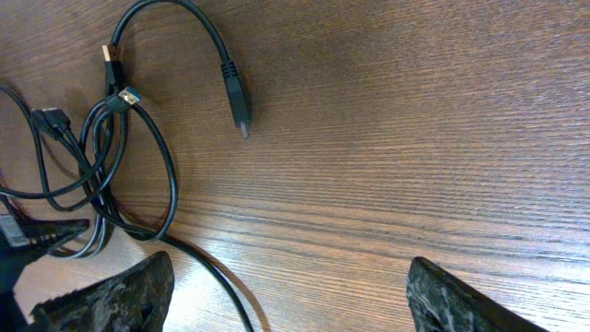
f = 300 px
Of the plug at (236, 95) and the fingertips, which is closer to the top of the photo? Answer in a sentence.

The plug at (236, 95) is closer to the top edge than the fingertips.

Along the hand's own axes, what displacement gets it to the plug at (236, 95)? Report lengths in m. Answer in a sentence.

It's 0.038 m left, 0.031 m up and 0.127 m forward in the gripper's frame.

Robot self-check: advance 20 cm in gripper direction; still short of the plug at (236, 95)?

No.

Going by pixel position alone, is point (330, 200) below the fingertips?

No.

